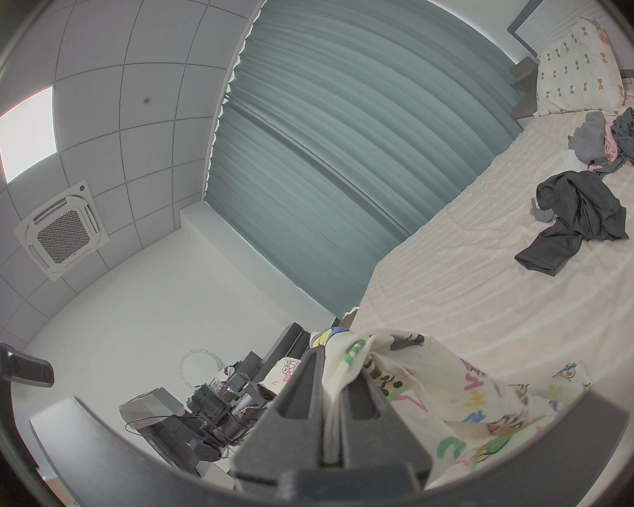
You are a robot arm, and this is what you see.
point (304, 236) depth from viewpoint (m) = 2.2
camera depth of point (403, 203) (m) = 1.5
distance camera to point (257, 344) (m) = 2.3
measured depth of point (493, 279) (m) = 0.4
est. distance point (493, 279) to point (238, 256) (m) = 2.7
